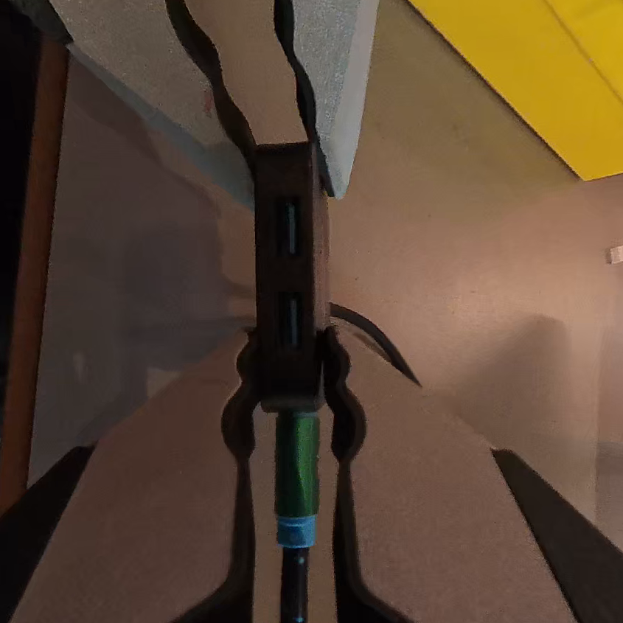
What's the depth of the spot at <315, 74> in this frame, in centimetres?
The depth is 13.5cm.
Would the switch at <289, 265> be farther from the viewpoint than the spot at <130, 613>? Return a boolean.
true
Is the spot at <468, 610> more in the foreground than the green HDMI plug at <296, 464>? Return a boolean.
true
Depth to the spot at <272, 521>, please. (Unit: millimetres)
Estimated at 207mm.
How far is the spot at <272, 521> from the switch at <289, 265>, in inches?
4.5in
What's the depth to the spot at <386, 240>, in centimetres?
The spot at <386, 240> sits about 27.5cm away.
